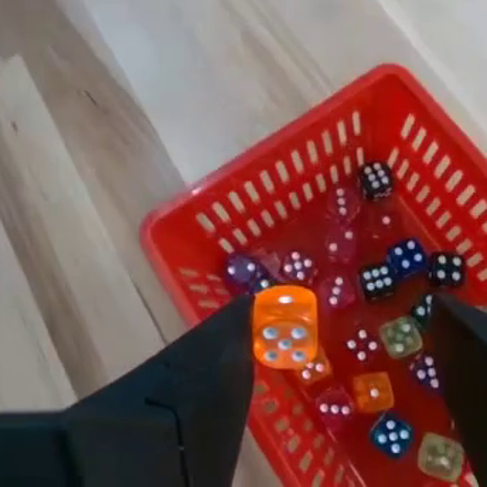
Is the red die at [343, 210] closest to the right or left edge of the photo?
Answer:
right
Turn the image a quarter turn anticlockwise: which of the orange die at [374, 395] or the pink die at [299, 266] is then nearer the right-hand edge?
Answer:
the orange die
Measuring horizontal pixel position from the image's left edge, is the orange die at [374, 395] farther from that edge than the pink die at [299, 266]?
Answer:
yes
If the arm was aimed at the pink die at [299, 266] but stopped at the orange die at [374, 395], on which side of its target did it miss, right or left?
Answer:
right
